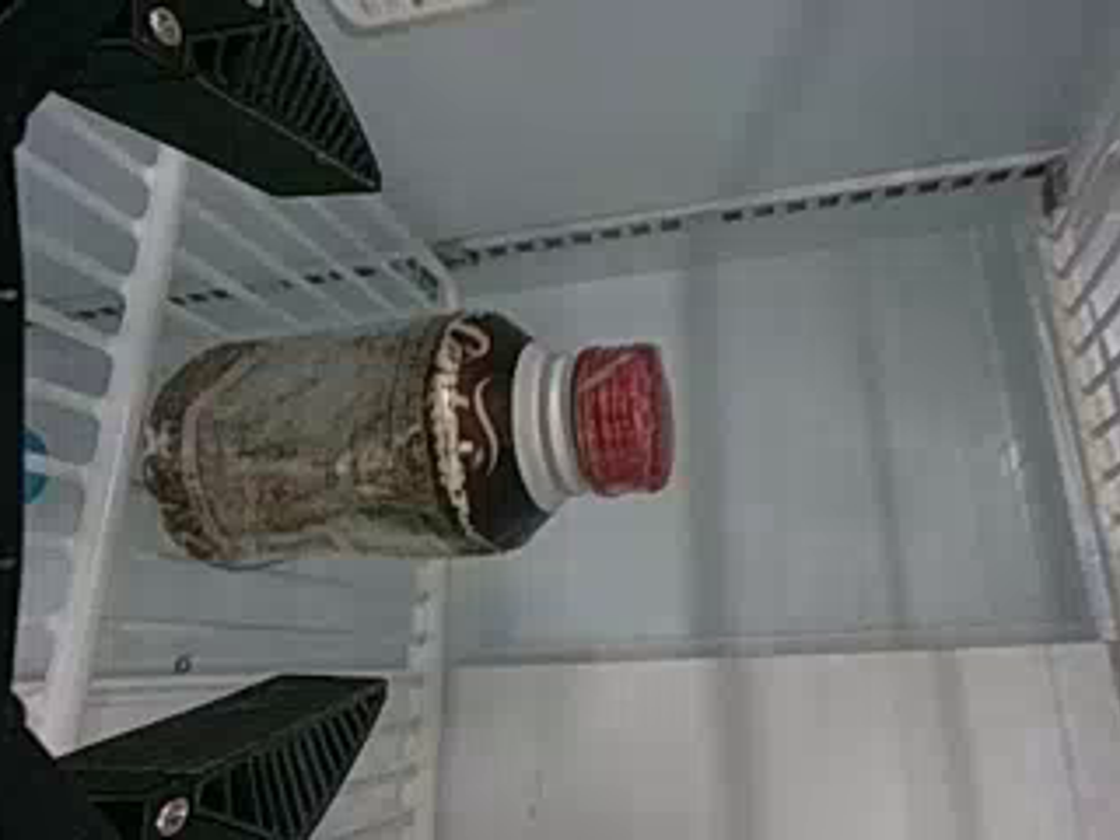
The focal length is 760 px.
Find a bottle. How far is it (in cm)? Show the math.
Location: (393, 446)
Edge pixels: (143, 457), (670, 419)
Size in the image = √((670 − 143)² + (457 − 419)²) = 528 px
True size ≈ 13.0 cm
Distance = focal length × true size / size in the image = 760 × 13.0 / 528 = 18.7 cm
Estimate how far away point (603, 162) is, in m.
0.305
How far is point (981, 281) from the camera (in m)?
0.333
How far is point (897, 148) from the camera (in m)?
0.302
